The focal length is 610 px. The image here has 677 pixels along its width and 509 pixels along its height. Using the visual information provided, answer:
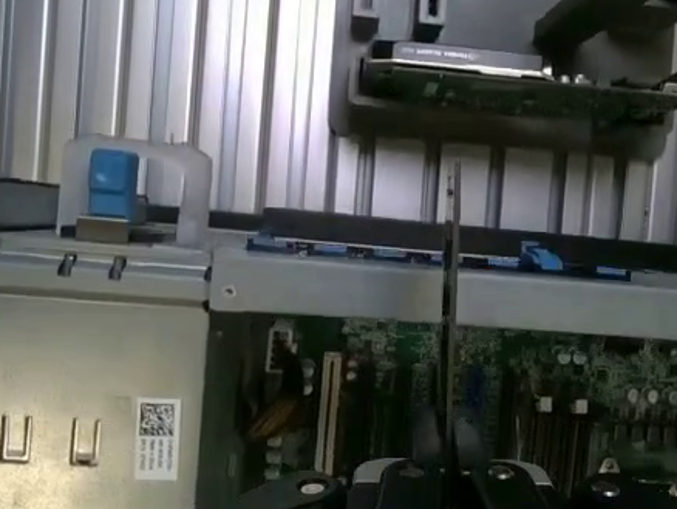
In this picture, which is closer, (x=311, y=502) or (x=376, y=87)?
(x=311, y=502)

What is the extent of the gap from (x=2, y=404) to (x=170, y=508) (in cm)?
5.9

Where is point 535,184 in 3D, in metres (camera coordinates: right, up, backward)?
(0.121, 0.043, -0.364)

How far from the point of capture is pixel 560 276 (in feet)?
0.664

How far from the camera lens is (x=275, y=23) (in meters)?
0.351

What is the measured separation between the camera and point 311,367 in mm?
339

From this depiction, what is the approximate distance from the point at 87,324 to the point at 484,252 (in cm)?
22.3

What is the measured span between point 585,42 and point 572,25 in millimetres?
43

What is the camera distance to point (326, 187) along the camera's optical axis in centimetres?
35.8

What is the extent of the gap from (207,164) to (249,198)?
13.1cm

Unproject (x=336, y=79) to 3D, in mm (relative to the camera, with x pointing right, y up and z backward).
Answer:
(-1, 101, -350)

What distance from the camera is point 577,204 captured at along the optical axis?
1.199 feet

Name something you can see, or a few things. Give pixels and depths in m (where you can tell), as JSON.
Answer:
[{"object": "ram", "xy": [447, 311]}, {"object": "motherboard", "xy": [598, 387], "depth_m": 0.349}]

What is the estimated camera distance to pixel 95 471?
0.194 meters

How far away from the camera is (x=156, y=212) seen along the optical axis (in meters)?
0.350

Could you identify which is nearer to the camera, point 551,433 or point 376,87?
point 376,87

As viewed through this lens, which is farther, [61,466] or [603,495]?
[61,466]

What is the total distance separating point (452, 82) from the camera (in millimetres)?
288
